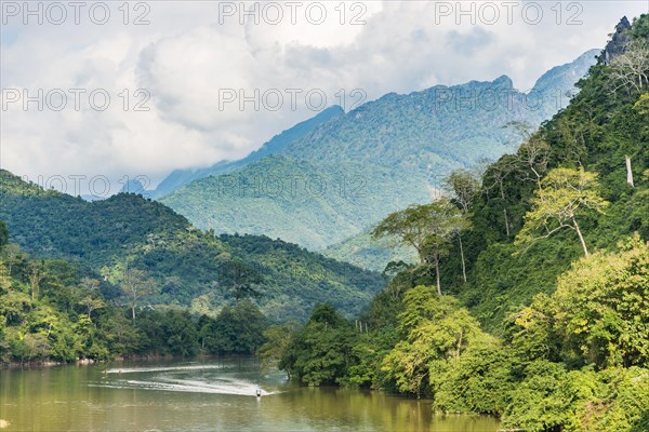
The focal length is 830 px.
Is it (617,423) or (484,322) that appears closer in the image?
(617,423)

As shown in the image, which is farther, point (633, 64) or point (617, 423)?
point (633, 64)

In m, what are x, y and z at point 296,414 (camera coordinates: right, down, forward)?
(-1.46, 10.53, 44.06)

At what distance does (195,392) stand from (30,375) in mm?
23361

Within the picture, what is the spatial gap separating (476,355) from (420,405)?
6.55 meters

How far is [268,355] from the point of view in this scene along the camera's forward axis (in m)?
68.9

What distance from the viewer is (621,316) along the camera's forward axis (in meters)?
30.5

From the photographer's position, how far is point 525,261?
51969 millimetres

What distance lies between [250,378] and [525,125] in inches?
1173

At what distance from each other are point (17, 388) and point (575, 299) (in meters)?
42.9

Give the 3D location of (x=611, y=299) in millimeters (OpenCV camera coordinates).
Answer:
(10558, 3082, 30531)

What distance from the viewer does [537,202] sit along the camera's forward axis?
4288 cm

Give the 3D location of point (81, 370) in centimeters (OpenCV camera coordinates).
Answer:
(-2323, 1485, 7944)

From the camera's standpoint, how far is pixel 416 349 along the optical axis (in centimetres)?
4506

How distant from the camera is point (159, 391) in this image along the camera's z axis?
5766cm

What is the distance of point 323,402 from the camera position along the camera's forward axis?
48.7 metres

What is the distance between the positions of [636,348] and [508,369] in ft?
26.8

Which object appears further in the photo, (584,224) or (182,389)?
(182,389)

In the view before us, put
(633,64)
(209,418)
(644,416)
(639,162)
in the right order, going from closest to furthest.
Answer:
(644,416), (209,418), (639,162), (633,64)

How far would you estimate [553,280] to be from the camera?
4547cm

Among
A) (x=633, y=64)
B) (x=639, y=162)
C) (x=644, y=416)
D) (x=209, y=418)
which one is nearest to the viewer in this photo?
(x=644, y=416)

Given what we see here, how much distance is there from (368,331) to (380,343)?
10740 mm

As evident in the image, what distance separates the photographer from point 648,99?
51469mm
